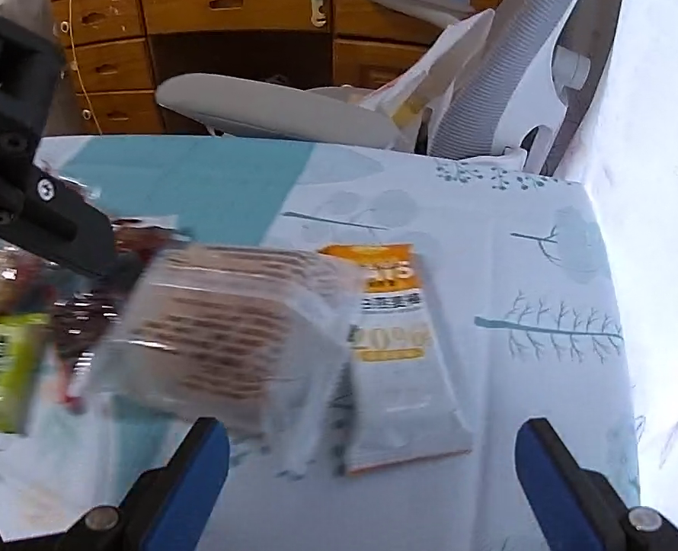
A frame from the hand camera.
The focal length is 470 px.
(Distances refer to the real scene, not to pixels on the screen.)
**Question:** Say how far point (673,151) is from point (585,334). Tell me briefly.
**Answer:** ~11.4 centimeters

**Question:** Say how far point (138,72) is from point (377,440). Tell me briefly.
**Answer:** ~122.6 centimeters

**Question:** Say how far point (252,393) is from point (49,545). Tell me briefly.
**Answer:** ~10.6 centimeters

